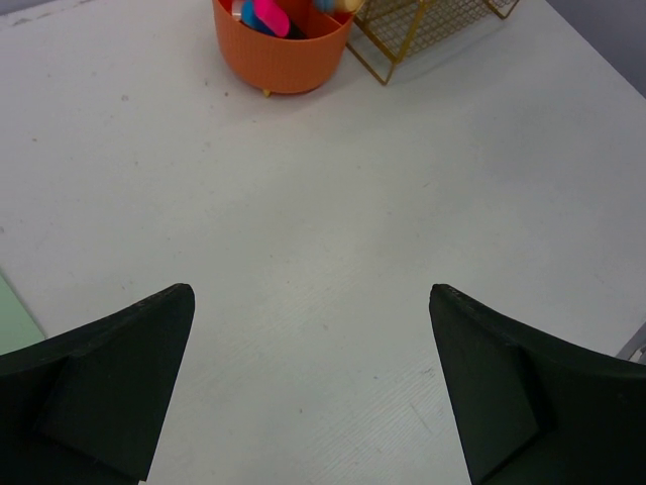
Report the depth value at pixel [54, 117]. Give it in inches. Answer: Roughly 15.9 inches
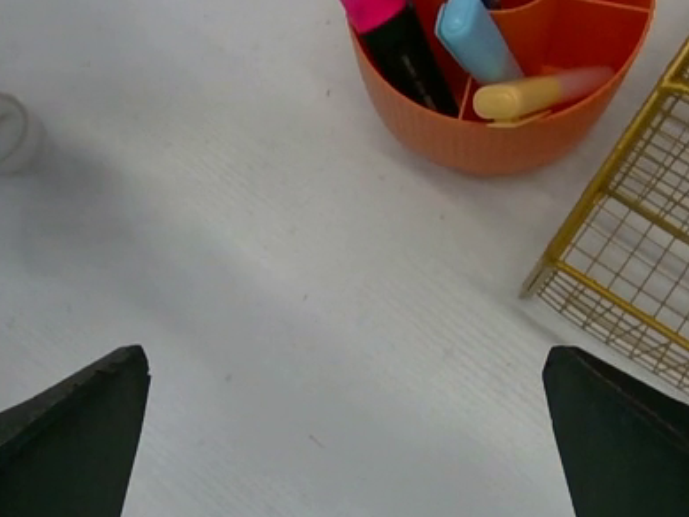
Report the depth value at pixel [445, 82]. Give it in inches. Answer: Roughly 13.9 inches
